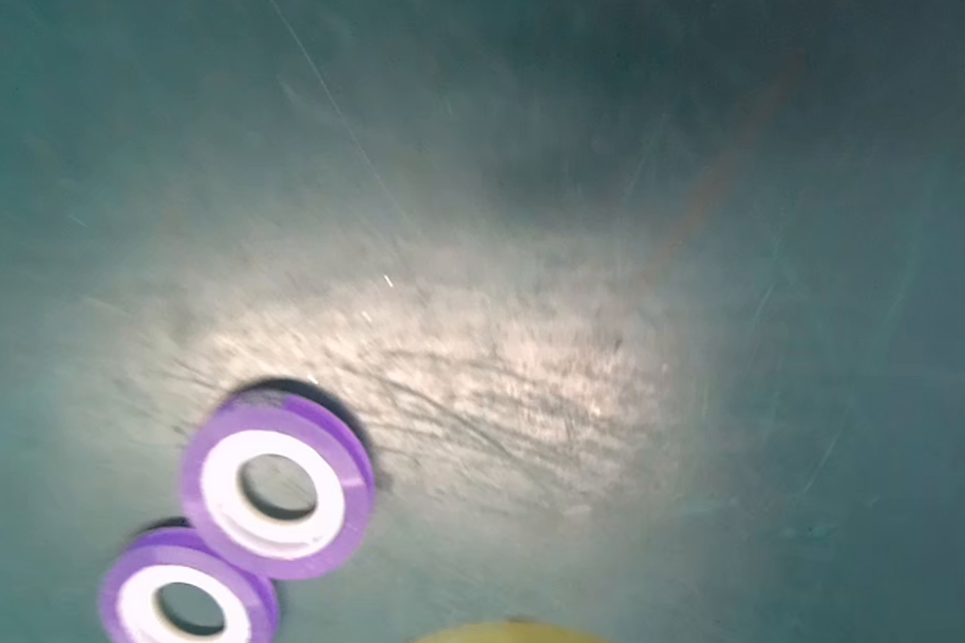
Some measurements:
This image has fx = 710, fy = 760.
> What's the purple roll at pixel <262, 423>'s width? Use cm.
5 cm
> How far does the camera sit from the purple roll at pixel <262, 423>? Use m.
0.19 m
